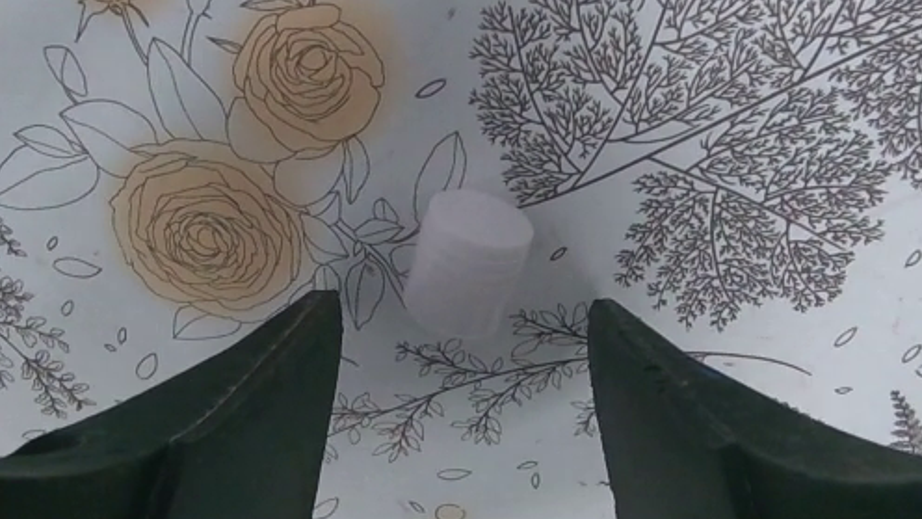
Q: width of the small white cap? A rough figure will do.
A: About 2 cm, judging by the image.
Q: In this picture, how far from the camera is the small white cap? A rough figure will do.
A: 14 cm.
